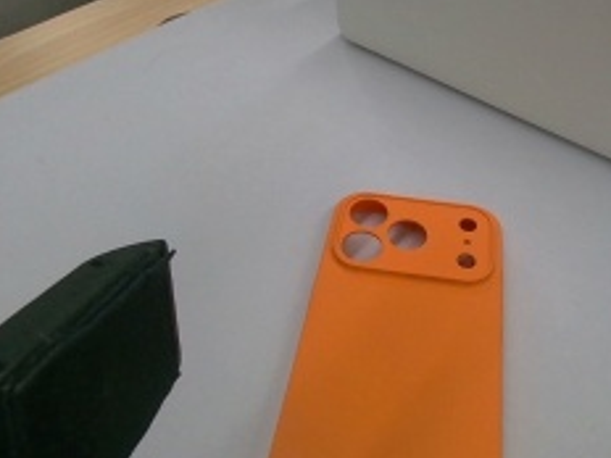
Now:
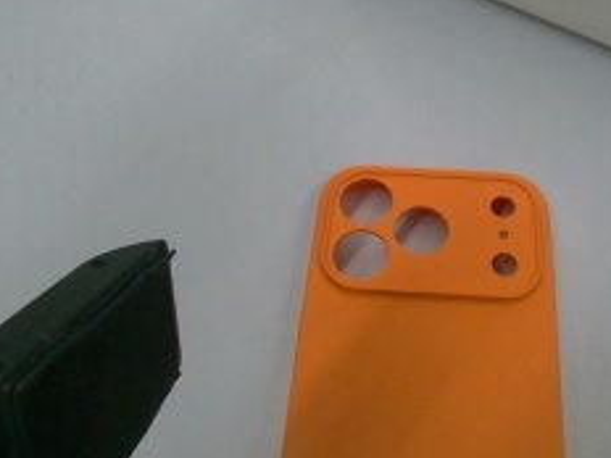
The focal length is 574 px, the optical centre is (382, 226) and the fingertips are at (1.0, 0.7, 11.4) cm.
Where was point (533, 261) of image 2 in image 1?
[487, 260]
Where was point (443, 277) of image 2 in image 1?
[421, 264]
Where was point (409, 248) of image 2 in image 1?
[397, 246]
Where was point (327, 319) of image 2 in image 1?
[334, 288]
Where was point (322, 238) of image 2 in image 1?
[334, 233]
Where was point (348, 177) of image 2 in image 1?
[356, 197]
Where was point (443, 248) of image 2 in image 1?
[422, 247]
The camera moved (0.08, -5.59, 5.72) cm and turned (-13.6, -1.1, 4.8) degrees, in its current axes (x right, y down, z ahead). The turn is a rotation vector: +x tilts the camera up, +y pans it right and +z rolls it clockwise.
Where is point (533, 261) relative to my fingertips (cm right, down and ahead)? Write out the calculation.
In image 1: (487, 260)
Lens distortion: small
Corrected for the turn = (487, 260) rotated by (13.6, 1.1, -4.8) degrees = (497, 113)
Parallax in y = 113 - 261 = -148 px
Pixels from centre = 113 - 226 = -113 px
Depth = (focal length * move down - pixels from centre * move ahead) / parallax = (574 * (-5.59) - (-113) * 5.72) / (-148) = (-3208.66 - (-646.36)) / (-148) = -2562.3 / (-148) = 17.3 cm
Right of the camera = (x - centre x) * depth / focal length = (533 - 382) * 17.3 / 574 = 4.6 cm
Down from the camera = (y - centre y) * depth / focal length = (261 - 226) * 17.3 / 574 = 1.1 cm
From the fingertips = (right, down, depth) - fingertips = (4.6, 1.1, 17.3) - (1.0, 0.7, 11.4) = (3.6, 0.4, 5.9) cm
Is that point where the fingertips would close? no
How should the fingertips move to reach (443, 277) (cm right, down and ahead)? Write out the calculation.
In image 1: (421, 264)
Lens distortion: small
Corrected for the turn = (421, 264) rotated by (13.6, 1.1, -4.8) degrees = (430, 123)
Parallax in y = 123 - 277 = -154 px
Pixels from centre = 123 - 226 = -103 px
Depth = (focal length * move down - pixels from centre * move ahead) / parallax = (574 * (-5.59) - (-103) * 5.72) / (-154) = (-3208.66 - (-589.16)) / (-154) = -2619.5 / (-154) = 17.0 cm
Right of the camera = (x - centre x) * depth / focal length = (443 - 382) * 17.0 / 574 = 1.8 cm
Down from the camera = (y - centre y) * depth / focal length = (277 - 226) * 17.0 / 574 = 1.5 cm
From the fingertips = (right, down, depth) - fingertips = (1.8, 1.5, 17.0) - (1.0, 0.7, 11.4) = (0.8, 0.8, 5.6) cm
Is that point where the fingertips would close? no
